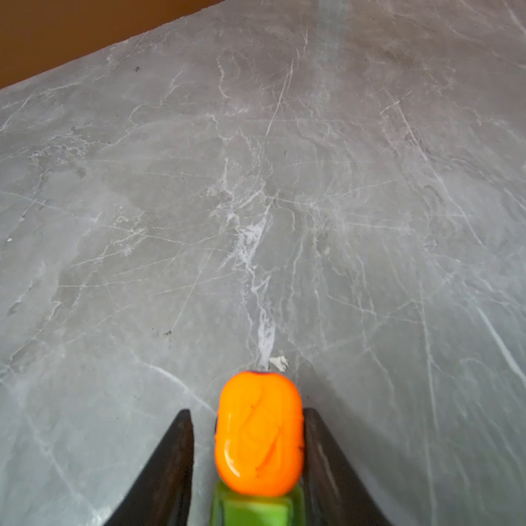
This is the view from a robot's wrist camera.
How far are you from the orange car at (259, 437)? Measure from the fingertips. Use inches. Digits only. 0.7
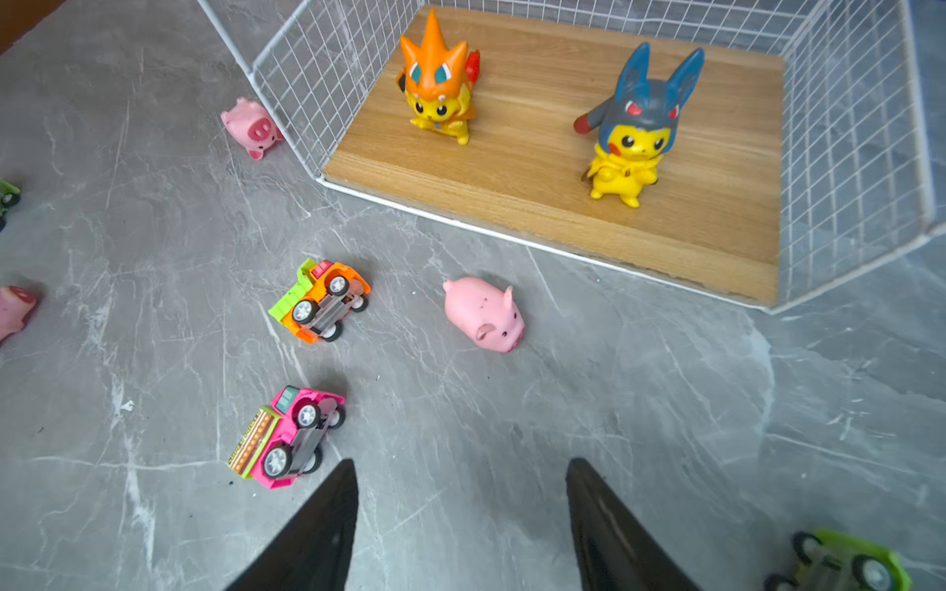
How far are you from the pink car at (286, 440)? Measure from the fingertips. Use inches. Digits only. 4.2
